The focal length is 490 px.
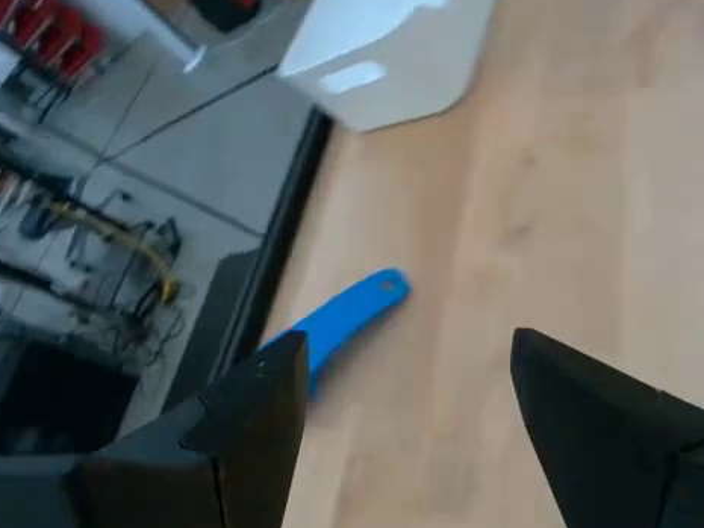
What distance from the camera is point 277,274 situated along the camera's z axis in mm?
407

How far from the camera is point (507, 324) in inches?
10.02

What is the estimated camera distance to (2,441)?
1946mm

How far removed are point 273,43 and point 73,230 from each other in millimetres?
1712

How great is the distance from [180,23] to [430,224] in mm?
4677

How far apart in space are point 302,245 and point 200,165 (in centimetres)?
275.7

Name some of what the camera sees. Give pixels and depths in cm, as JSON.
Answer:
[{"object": "basket", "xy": [388, 53], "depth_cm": 33.7}]

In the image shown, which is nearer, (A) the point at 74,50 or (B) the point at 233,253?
(B) the point at 233,253

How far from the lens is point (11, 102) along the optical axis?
4339 mm

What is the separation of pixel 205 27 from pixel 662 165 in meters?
4.64

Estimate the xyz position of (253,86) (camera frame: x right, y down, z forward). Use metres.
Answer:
(-0.606, -1.092, 3.054)

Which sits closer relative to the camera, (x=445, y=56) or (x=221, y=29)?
(x=445, y=56)

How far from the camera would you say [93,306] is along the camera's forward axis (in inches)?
99.54

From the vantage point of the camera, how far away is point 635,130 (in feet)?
0.85

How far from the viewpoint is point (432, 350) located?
27.8cm

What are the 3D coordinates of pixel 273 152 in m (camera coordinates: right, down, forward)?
(-0.389, -0.555, 2.456)

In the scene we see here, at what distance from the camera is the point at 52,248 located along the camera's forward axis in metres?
2.95
